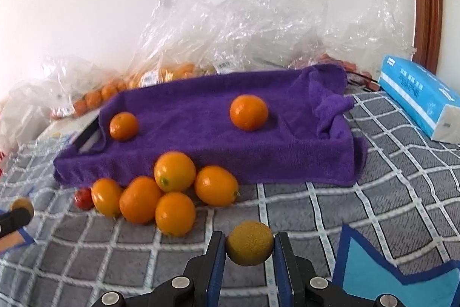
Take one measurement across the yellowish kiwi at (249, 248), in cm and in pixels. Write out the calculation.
Actual size ≈ 2.3 cm
Endpoints: (249, 220), (249, 266)
Apparent size = 266 − 220 = 46 px
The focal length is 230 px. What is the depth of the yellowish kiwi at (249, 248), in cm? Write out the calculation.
Depth = focal length × actual size / apparent size = 230 × 2.3 / 46 = 11.5 cm
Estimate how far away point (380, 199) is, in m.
0.169
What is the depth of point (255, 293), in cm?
13.1
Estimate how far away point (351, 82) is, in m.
0.341
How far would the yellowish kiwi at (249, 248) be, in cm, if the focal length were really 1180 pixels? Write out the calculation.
Depth = focal length × actual size / apparent size = 1180 × 2.3 / 46 = 59.0 cm
